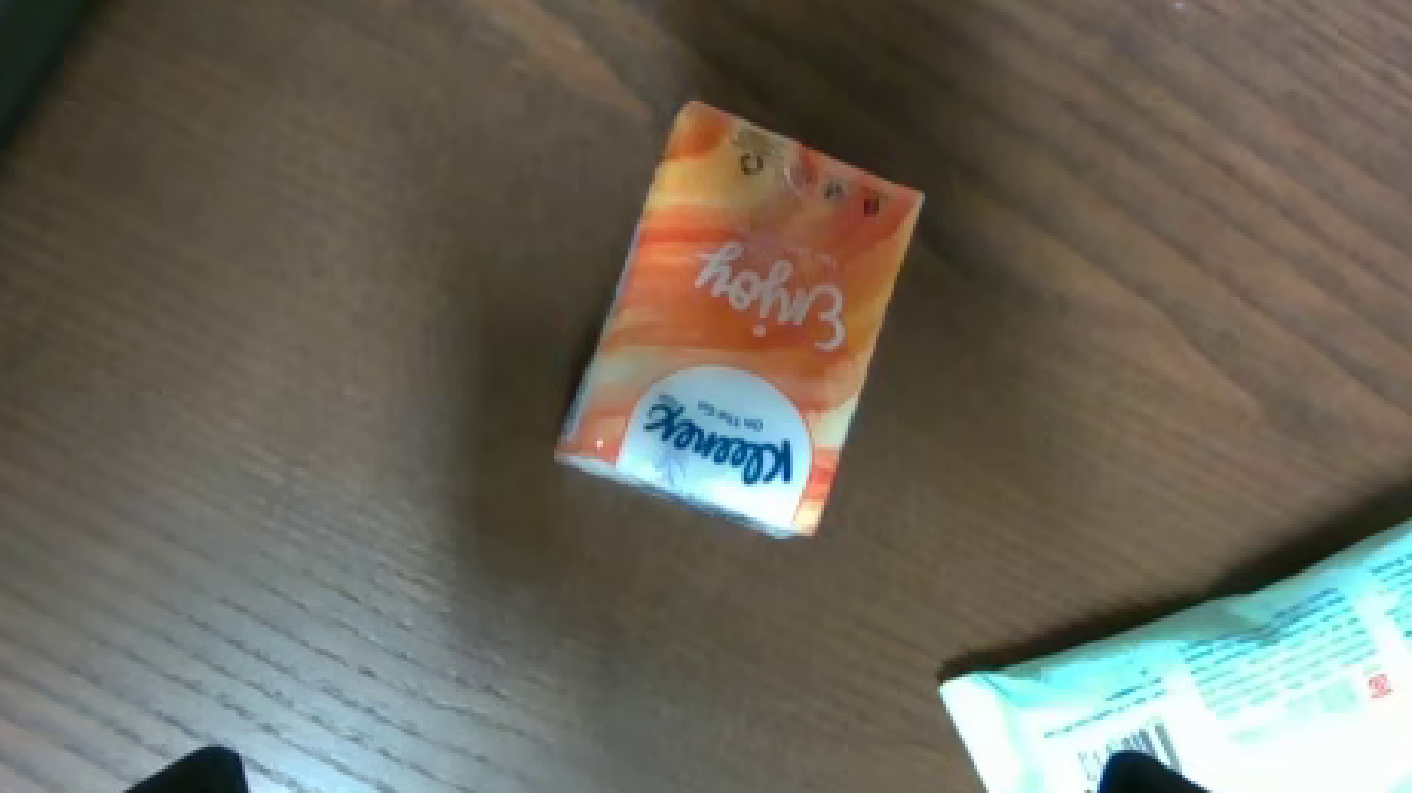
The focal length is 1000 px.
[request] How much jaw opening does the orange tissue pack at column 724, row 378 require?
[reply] 5.1cm
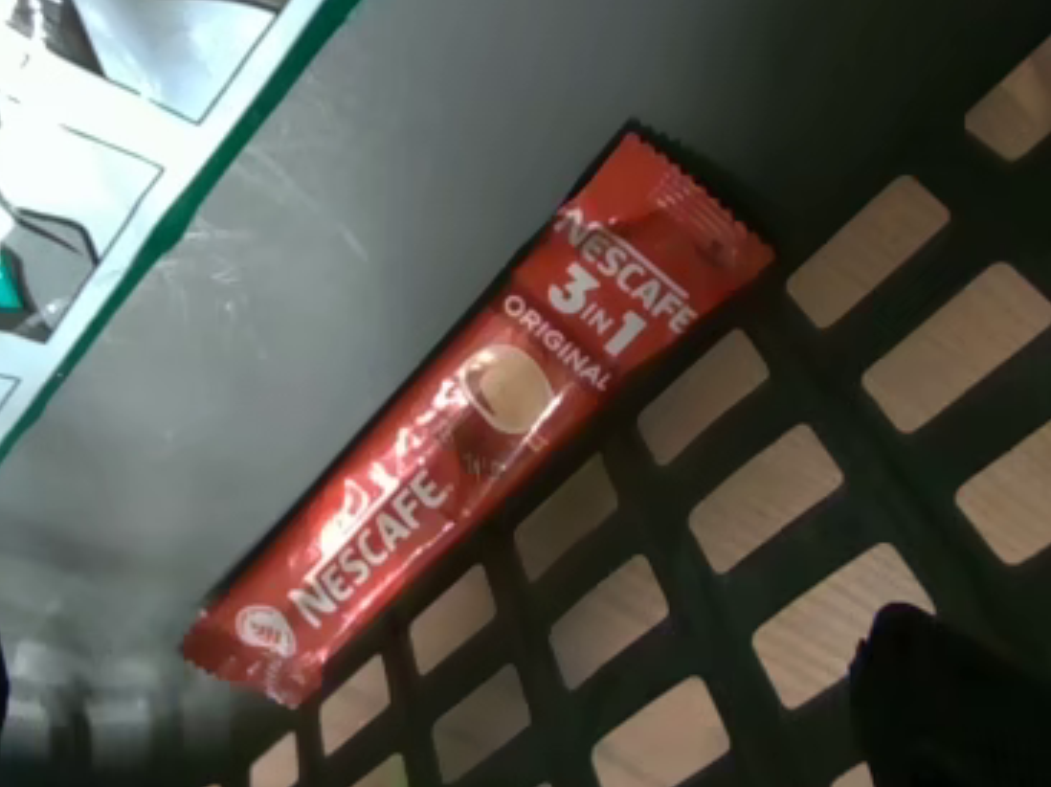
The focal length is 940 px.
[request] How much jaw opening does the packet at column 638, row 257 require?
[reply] 3.1cm
